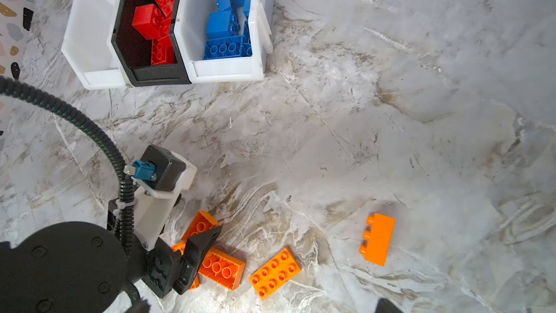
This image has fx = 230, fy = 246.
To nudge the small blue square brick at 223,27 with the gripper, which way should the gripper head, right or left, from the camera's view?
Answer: Left
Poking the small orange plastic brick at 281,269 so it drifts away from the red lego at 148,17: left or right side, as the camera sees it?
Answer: Left
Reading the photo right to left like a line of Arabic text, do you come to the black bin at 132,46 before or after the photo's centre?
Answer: After
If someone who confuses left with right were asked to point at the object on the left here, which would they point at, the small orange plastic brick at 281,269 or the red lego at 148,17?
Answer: The small orange plastic brick
